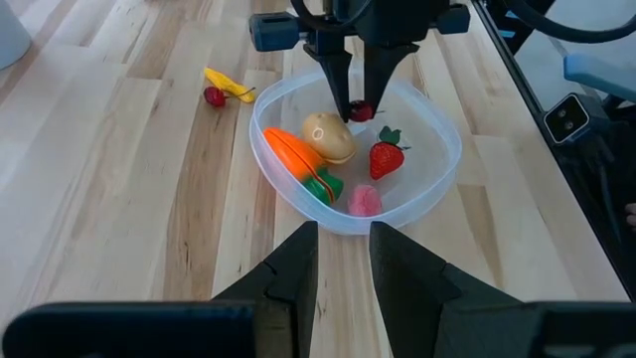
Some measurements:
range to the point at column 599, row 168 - 0.332 m
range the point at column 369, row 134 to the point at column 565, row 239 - 0.217 m
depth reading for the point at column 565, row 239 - 0.310 m
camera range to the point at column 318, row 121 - 0.293 m
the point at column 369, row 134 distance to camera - 0.344 m
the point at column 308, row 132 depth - 0.293 m
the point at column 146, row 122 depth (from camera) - 0.320 m
